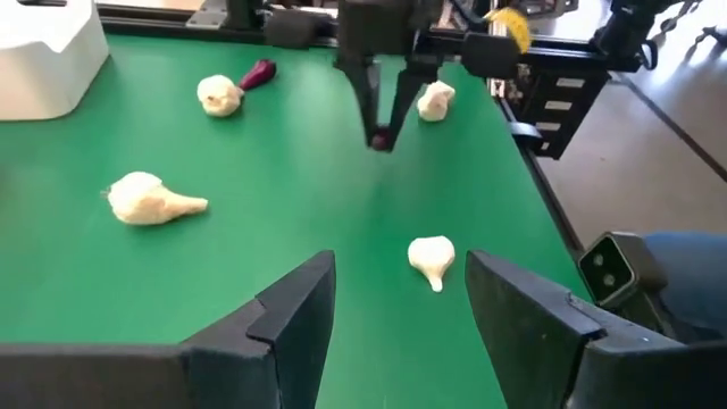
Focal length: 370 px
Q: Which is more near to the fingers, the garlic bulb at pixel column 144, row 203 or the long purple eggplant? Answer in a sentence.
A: It's the garlic bulb that's closer.
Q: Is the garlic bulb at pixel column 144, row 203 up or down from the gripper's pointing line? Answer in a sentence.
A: Move the gripper down.
